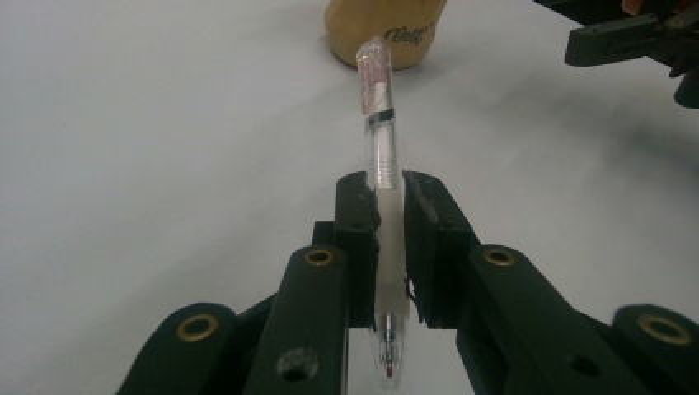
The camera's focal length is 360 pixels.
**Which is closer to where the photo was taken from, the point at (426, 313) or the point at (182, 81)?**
the point at (426, 313)

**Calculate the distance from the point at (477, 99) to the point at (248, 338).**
0.268m

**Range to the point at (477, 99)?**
0.281m

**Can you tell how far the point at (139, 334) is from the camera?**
0.130m

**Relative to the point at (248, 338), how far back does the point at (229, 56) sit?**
0.182m

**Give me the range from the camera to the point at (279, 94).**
0.233m

